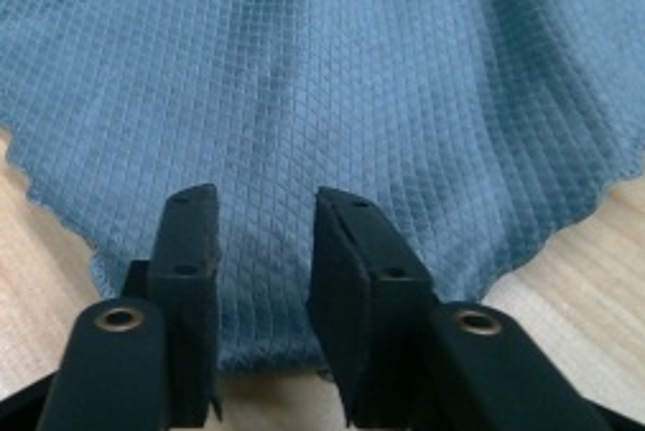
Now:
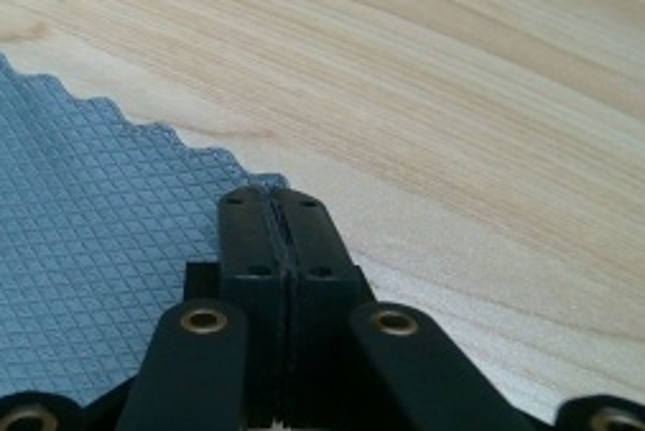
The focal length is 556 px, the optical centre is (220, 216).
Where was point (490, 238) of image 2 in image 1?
out of view
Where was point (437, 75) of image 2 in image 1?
out of view
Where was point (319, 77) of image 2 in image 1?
out of view
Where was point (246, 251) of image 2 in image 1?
on the gripper
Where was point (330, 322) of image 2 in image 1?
on the gripper
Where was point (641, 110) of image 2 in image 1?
out of view
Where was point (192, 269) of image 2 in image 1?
on the gripper
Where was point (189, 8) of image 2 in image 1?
out of view
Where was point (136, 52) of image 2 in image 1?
out of view
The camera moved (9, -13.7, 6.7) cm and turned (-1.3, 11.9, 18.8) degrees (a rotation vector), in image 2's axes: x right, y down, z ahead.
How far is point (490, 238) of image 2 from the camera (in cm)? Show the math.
Same point in image 1: out of view, so can't triangulate
Depth ≈ 12.8 cm
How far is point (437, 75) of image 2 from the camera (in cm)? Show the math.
Same point in image 1: out of view, so can't triangulate
Depth ≈ 14.7 cm
